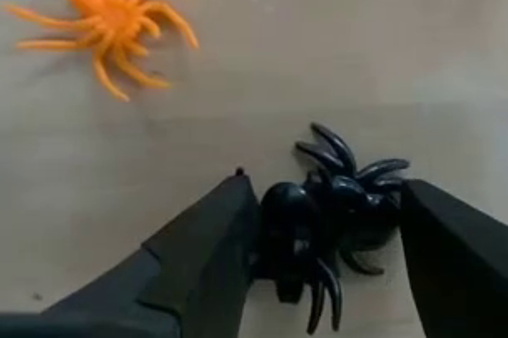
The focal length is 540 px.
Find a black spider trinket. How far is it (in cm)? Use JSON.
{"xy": [333, 215], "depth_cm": 10.3}
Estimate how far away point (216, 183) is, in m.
0.104
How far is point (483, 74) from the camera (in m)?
0.108
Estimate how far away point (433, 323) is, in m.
0.088
